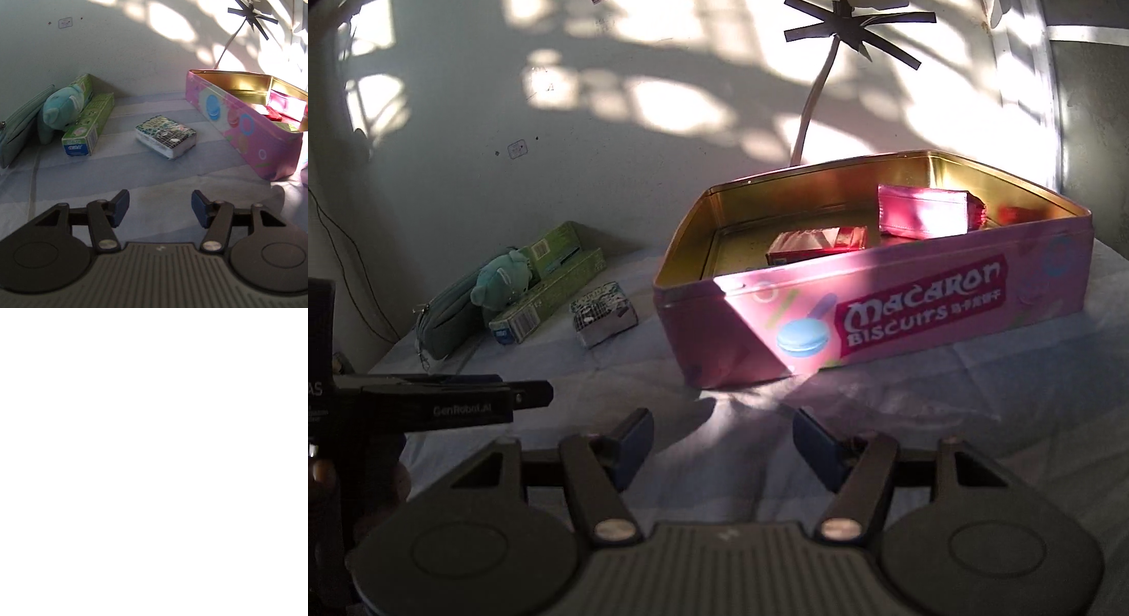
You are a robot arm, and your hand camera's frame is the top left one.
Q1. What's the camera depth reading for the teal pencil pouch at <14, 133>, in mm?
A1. around 185 millimeters

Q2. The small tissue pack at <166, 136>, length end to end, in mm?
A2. around 82 millimeters

